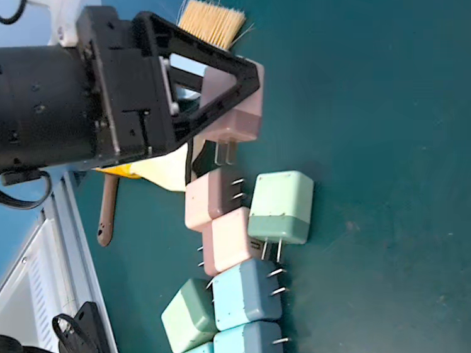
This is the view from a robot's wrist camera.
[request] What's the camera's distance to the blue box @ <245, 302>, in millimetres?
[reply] 299 millimetres
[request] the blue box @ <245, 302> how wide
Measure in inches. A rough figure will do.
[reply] 2 inches
